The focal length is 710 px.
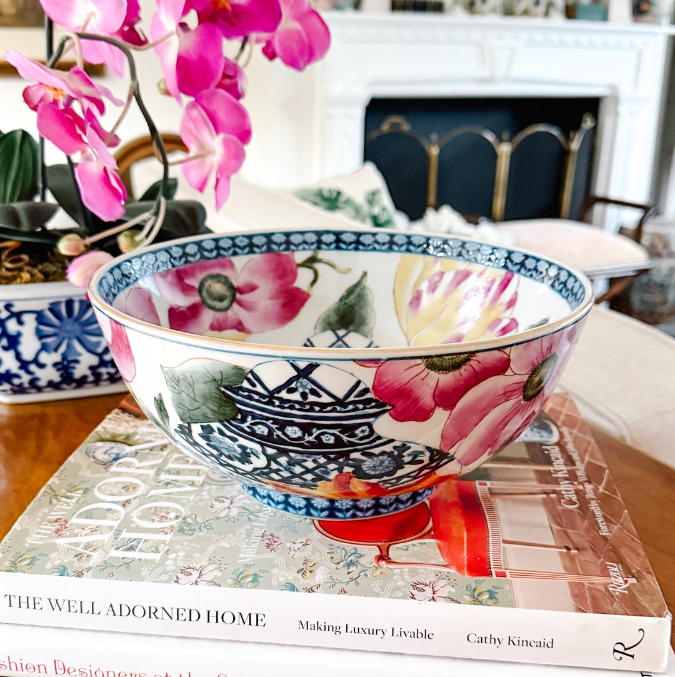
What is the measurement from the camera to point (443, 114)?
9.63 ft

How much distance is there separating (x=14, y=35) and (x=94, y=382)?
2188 millimetres

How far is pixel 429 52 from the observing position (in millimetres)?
2656

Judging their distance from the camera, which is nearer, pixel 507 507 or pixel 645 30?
pixel 507 507

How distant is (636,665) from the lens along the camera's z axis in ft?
0.89

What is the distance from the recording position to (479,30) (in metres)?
2.69

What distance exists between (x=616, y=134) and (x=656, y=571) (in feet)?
10.3

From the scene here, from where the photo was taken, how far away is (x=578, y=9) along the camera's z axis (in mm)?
2936

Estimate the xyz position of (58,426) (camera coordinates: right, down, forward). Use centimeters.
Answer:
(-19, 6, 48)

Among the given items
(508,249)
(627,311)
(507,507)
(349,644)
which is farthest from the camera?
(627,311)

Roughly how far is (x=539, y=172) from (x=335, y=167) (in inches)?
41.9

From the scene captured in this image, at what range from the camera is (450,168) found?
2953mm

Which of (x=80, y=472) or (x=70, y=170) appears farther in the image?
(x=70, y=170)

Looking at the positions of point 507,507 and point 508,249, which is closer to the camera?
point 507,507

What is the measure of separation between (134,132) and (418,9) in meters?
1.17

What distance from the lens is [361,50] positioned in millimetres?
2535

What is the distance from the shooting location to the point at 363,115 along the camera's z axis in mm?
2672

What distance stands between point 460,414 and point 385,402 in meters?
0.03

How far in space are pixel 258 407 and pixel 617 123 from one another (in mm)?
3252

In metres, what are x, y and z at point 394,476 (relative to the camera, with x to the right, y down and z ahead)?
(0.02, 0.06, 0.29)

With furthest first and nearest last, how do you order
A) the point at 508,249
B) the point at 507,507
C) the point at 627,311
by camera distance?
the point at 627,311 > the point at 508,249 > the point at 507,507

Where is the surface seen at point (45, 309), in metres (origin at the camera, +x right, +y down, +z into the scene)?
(-0.19, -0.02, 0.47)

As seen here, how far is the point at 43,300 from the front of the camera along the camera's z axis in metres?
0.47
